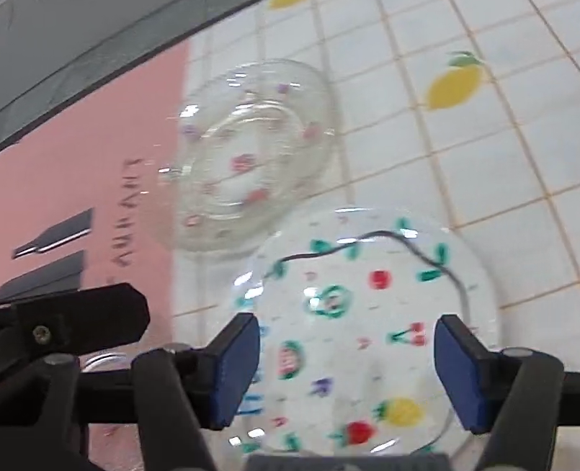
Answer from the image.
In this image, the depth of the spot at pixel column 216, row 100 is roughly 387 mm.
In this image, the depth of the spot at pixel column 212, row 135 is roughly 370 mm.
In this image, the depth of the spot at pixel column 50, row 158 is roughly 473 mm.
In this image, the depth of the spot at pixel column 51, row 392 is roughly 80 mm.
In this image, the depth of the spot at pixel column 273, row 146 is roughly 337 mm.
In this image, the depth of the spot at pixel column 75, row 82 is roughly 1410 mm.
